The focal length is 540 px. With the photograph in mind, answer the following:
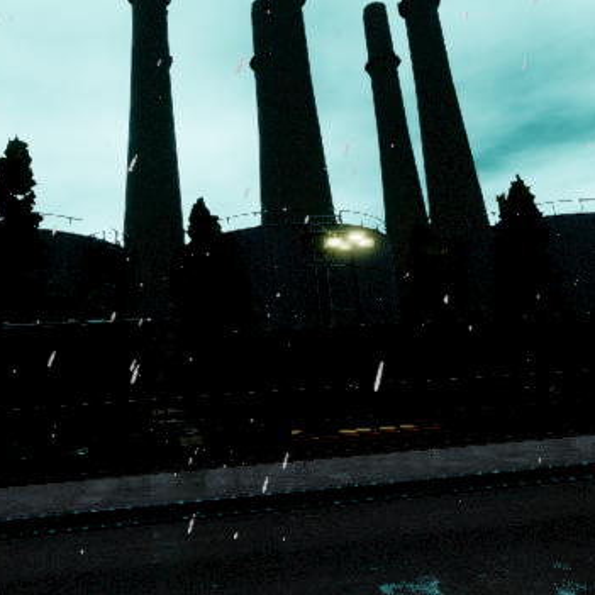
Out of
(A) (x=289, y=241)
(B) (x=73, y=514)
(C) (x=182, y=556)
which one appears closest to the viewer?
(C) (x=182, y=556)

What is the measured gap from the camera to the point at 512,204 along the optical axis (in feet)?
117

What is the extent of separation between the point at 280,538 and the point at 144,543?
2.33 meters

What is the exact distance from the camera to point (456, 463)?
15.0 meters

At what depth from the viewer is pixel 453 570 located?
746 centimetres

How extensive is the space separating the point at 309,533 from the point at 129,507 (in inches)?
154

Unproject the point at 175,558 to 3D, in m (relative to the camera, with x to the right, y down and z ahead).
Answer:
(-1.92, 3.90, 8.55)

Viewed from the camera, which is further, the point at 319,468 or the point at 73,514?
the point at 319,468

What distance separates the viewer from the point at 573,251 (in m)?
42.0

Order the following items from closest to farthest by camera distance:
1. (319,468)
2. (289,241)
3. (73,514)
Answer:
(73,514) → (319,468) → (289,241)

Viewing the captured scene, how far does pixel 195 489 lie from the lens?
1325 cm

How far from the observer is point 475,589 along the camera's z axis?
6.78 meters

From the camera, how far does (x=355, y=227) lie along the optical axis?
1564 inches

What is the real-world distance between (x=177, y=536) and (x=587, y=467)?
9.49m

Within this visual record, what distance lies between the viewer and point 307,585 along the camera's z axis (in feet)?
23.3

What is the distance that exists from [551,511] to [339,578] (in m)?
4.97

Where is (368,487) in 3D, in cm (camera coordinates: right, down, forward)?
(144, 401, 1239)

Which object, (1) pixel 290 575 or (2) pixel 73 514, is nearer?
(1) pixel 290 575

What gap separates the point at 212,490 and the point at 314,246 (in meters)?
26.4

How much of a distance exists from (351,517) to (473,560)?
10.5 feet

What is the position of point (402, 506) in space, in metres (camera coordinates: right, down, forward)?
(1.99, 4.04, 11.47)

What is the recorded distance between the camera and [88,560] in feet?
28.4

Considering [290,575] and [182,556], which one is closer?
[290,575]
